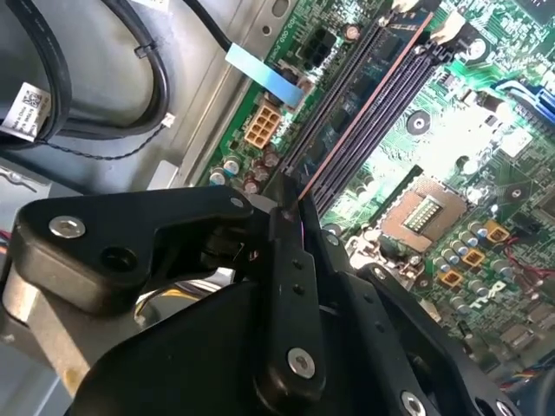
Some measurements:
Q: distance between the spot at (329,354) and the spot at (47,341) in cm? 5.7
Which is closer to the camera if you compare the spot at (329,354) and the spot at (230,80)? spot at (329,354)
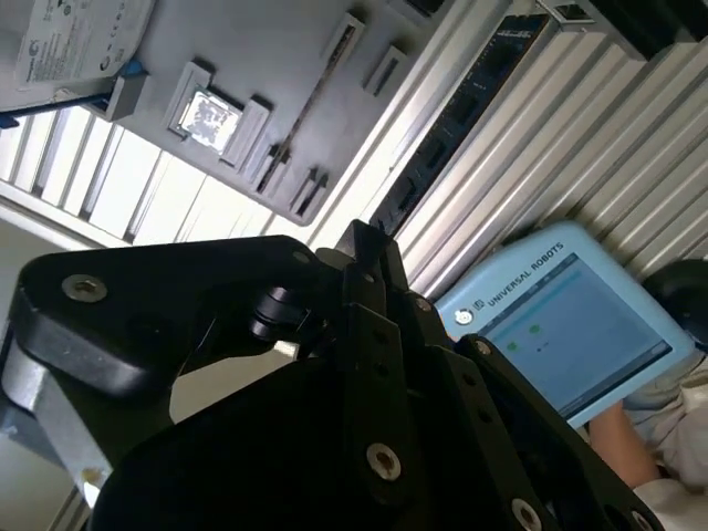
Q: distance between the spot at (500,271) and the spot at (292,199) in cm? 18.6
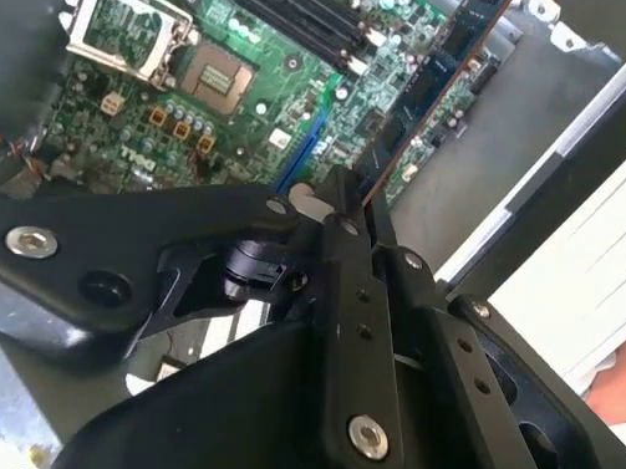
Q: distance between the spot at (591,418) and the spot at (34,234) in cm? 10.1
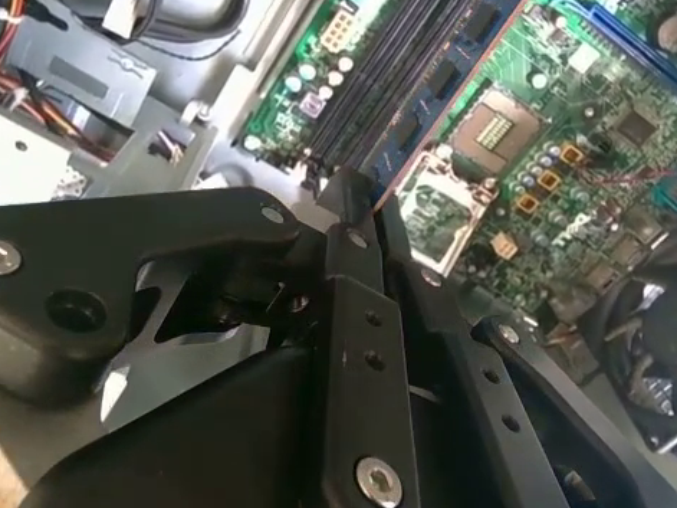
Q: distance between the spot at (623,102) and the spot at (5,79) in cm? 31.5
